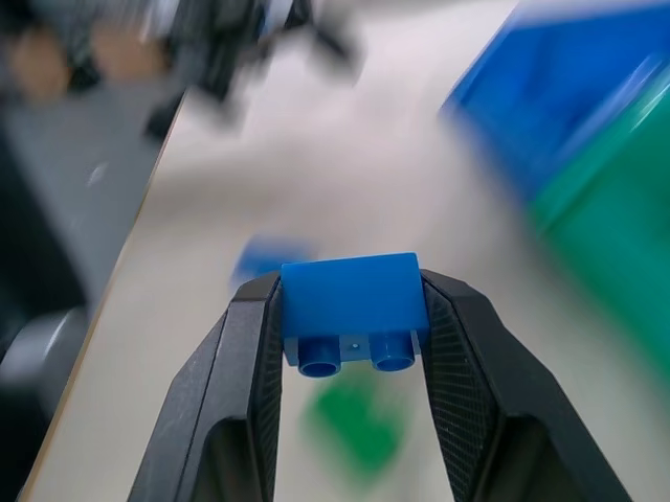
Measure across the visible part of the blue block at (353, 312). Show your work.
True size ≈ 2.4 cm
Opposite edges: (349, 258), (358, 360)
Size in pixels = sqrt((358 - 349)^2 + (360 - 258)^2) = 102 px
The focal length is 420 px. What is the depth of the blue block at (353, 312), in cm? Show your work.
Depth = focal length * true size / size in pixels = 420 * 2.4 / 102 = 9.9 cm
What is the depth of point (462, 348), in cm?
6.7
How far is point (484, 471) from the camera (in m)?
0.062
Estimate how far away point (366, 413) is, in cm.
14.9
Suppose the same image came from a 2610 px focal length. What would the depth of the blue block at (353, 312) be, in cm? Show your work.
Depth = focal length * true size / size in pixels = 2610 * 2.4 / 102 = 61.4 cm
